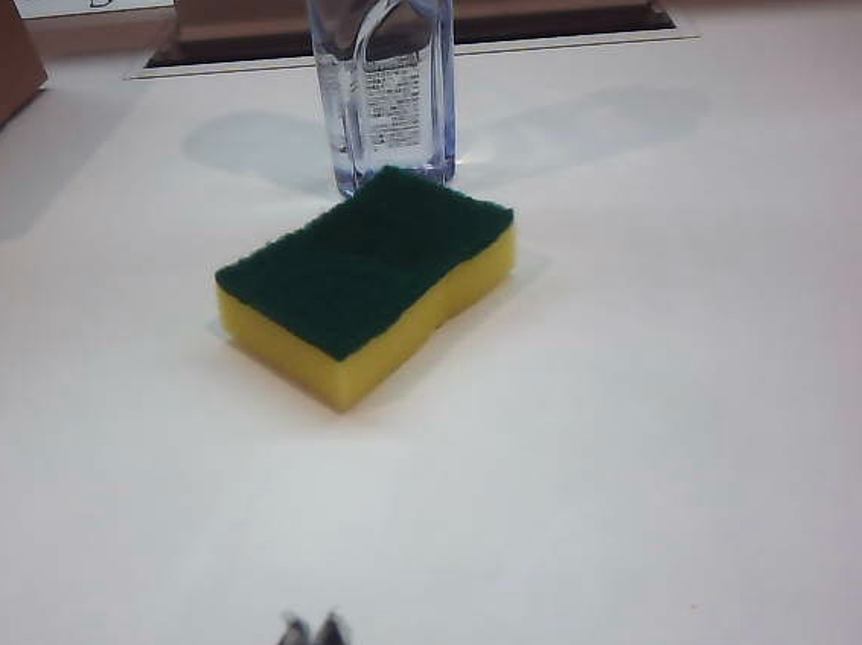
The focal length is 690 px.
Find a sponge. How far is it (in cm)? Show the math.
Position in the image: (367, 280)
Opposite edges: (259, 360), (463, 193)
Apparent size = √((463 - 259)² + (360 - 193)²) = 264 px
Real size ≈ 10.8 cm
Distance = focal length · real size / apparent size = 690 · 10.8 / 264 = 28.2 cm
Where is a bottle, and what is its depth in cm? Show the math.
Position in the image: (383, 87)
Opposite edges: (320, 96), (454, 91)
Apparent size = √((454 - 320)² + (96 - 91)²) = 134 px
Real size ≈ 6.2 cm
Distance = focal length · real size / apparent size = 690 · 6.2 / 134 = 31.9 cm
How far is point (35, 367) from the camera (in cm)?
27.9
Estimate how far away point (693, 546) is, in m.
0.197
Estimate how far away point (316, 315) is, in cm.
24.4
